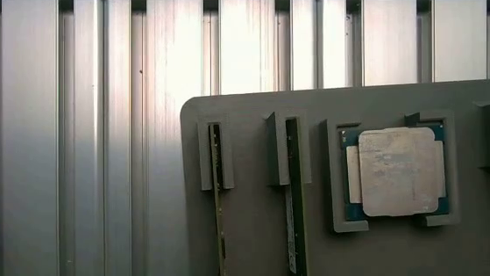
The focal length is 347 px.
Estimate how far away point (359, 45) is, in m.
0.193
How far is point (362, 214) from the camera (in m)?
0.172
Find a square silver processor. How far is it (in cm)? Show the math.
Position in the image: (399, 170)
Edges: (346, 174), (443, 169)
Span in the image = √((443 − 346)² + (174 − 169)²) = 97 px
Actual span ≈ 4.9 cm
Distance = focal length × actual span / span in the image = 347 × 4.9 / 97 = 17.5 cm
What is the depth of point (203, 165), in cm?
16.3
